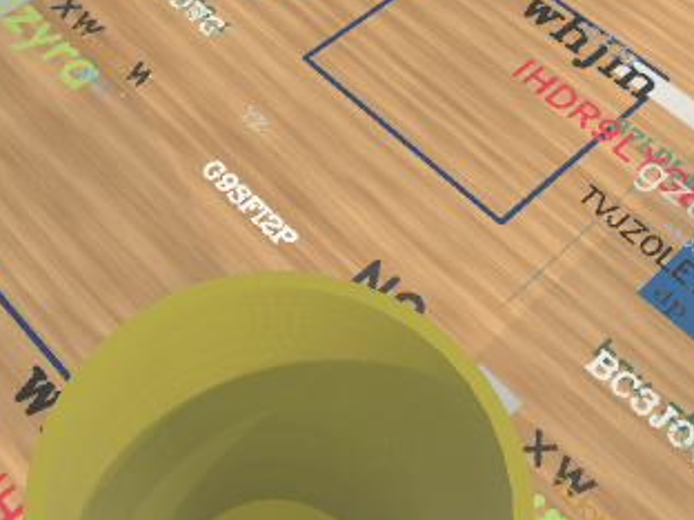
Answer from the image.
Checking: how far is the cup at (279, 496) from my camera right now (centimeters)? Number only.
22.8
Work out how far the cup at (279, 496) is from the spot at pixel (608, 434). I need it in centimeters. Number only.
7.5
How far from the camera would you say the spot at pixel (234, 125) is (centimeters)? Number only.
28.2
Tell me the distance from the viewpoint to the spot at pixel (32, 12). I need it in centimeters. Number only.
29.7
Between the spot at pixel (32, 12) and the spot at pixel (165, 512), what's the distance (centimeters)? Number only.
15.7
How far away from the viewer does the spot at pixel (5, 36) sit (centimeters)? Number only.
29.2
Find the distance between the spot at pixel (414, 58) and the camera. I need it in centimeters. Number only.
29.7
